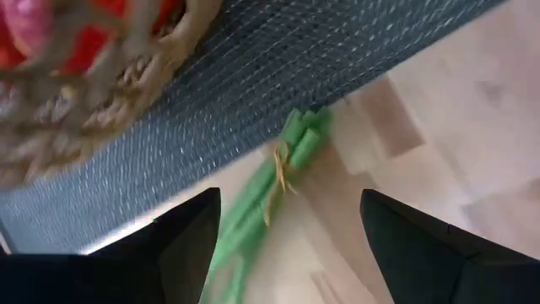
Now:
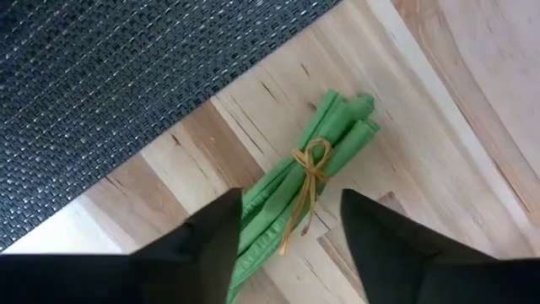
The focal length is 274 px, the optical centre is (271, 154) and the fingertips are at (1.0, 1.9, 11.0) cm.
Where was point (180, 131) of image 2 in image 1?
[354, 96]
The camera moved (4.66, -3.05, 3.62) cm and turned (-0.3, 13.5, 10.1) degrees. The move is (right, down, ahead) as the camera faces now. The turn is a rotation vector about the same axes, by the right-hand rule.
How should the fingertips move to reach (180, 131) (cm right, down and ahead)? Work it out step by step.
In image 1: (354, 96)
Lens distortion: small
Corrected for the turn = (354, 96) rotated by (0.3, -13.5, -10.1) degrees = (276, 89)
Shift in x = 276 - 180 = 96 px
Pixels from centre = 276 - 271 = 5 px
Depth = (focal length * move right - pixels from centre * move ahead) / shift = (274 * 4.66 - 5 * 3.62) / 96 = (1276.84 - 18.1) / 96 = 1258.74 / 96 = 13.1 cm
Right of the camera = (x - centre x) * depth / focal length = (180 - 271) * 13.1 / 274 = -4.4 cm
Down from the camera = (y - centre y) * depth / focal length = (131 - 154) * 13.1 / 274 = -1.1 cm
From the fingertips = (right, down, depth) - fingertips = (-4.4, -1.1, 13.1) - (1.0, 1.9, 11.0) = (-5.4, -3.0, 2.1) cm
Between the fingers? no
